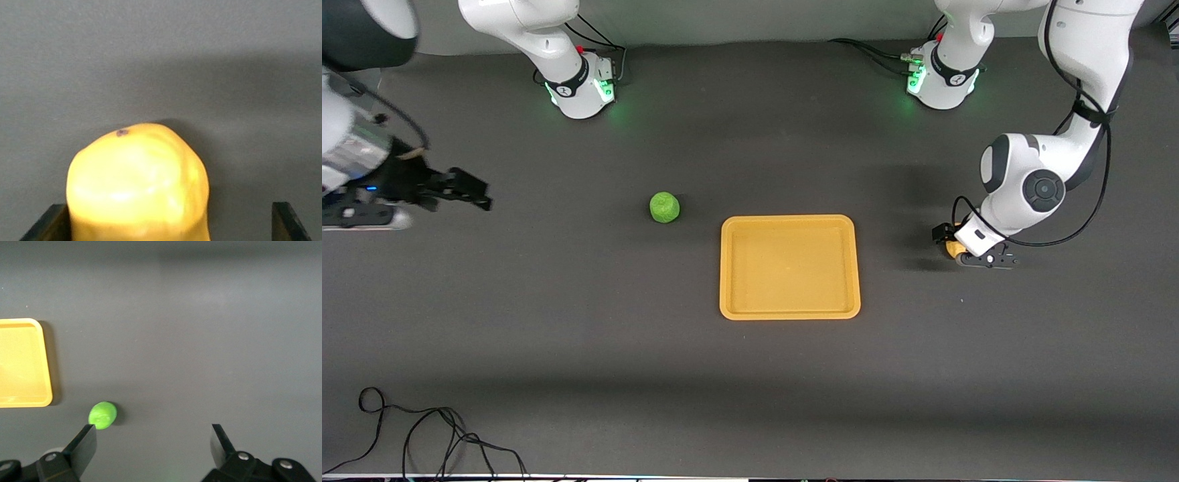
Input: What's the straight-line gap from fingertip to the potato at [141, 211]?
Output: 38 millimeters
